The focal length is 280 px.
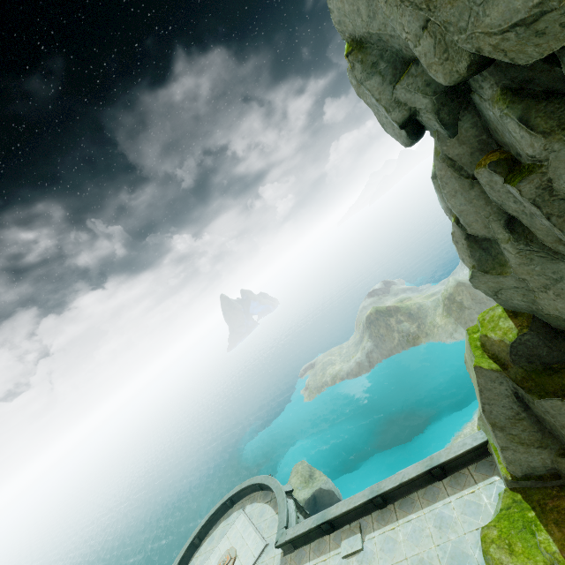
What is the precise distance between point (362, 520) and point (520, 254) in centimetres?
1650

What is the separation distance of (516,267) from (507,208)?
7.43 feet

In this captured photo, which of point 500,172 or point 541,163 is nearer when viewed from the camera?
point 541,163

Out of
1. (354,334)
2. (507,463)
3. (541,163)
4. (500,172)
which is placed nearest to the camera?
(541,163)

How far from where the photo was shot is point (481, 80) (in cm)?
603

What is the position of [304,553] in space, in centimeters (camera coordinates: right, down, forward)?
(129, 1622, 1688)

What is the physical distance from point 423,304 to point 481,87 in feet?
155

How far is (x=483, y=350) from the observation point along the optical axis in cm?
1183

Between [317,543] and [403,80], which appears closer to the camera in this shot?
[403,80]

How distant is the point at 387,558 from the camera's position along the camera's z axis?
1361 cm

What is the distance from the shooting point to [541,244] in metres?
7.84

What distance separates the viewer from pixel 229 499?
25.8 metres

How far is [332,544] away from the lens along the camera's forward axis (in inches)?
635

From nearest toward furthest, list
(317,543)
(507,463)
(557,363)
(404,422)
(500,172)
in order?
(500,172) → (557,363) → (507,463) → (317,543) → (404,422)

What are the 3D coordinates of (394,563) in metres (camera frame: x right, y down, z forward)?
(5.24, 13.19, 13.25)

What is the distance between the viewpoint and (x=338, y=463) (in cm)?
4141

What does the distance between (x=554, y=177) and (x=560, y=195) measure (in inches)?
17.7

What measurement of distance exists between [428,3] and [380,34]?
402cm

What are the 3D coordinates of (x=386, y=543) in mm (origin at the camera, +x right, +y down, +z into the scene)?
(5221, 13130, 14219)

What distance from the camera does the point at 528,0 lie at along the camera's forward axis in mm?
3459

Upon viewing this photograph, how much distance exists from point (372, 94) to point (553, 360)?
1154 centimetres

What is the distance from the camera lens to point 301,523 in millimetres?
17672

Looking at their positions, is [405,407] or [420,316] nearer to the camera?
[405,407]
